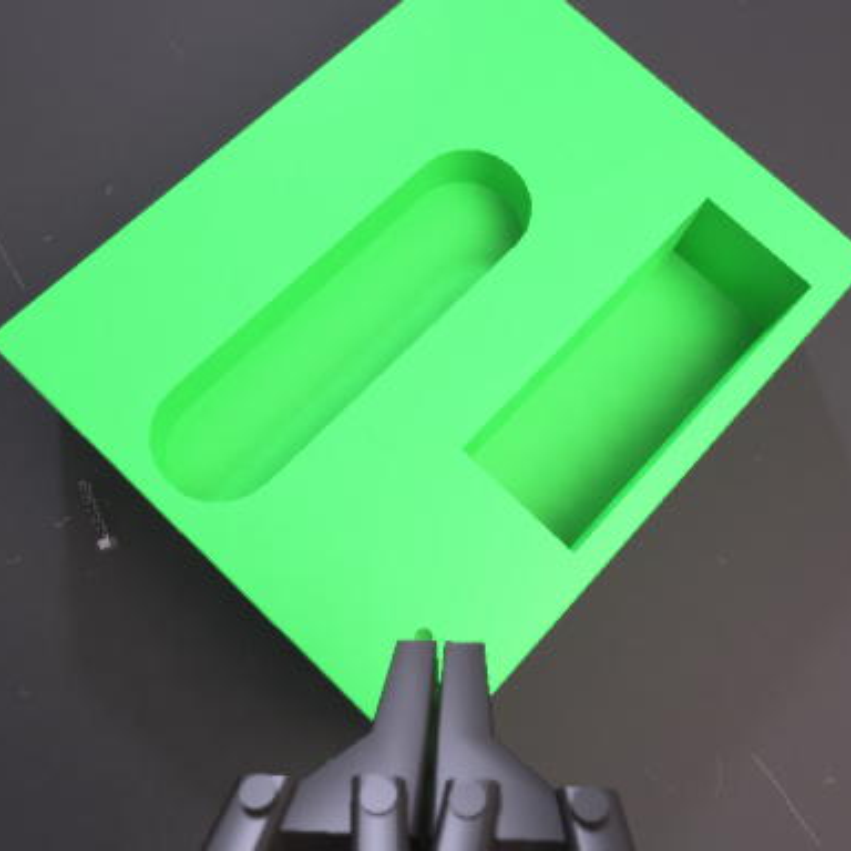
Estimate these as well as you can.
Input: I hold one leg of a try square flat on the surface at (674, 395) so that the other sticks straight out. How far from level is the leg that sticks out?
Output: 90°
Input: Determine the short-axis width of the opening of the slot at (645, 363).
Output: 3.6 cm
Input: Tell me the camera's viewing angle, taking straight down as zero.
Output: 16°
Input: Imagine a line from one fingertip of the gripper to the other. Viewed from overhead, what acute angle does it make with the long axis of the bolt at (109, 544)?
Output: 63°
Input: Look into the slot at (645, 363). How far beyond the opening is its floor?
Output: 3.1 cm
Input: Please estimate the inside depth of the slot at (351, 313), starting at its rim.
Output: 1.6 cm
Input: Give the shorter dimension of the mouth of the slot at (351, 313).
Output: 3.2 cm
